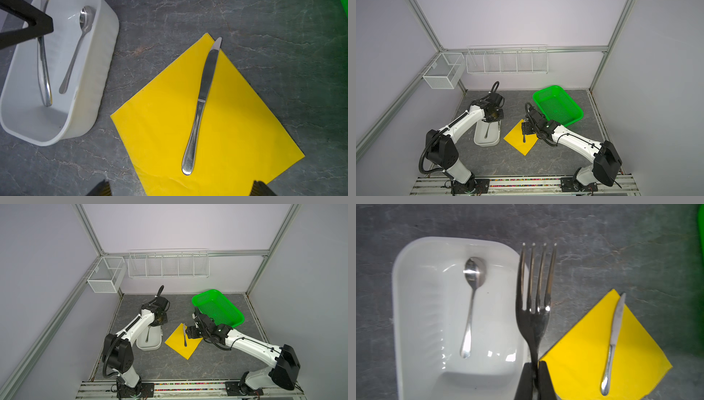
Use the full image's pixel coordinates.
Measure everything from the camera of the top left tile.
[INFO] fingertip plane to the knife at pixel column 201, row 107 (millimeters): 155
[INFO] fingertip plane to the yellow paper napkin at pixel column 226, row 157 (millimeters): 110
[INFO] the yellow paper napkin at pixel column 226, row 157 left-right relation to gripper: right
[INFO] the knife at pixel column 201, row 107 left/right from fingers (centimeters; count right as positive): 3.3
